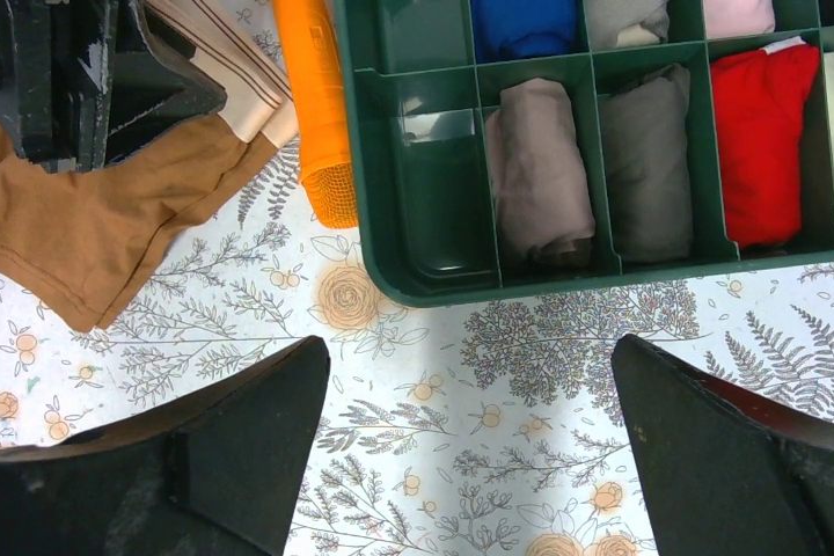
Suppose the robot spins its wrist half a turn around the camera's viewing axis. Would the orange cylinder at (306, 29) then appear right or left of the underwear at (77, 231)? Left
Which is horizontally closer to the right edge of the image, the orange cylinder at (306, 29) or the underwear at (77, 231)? The orange cylinder
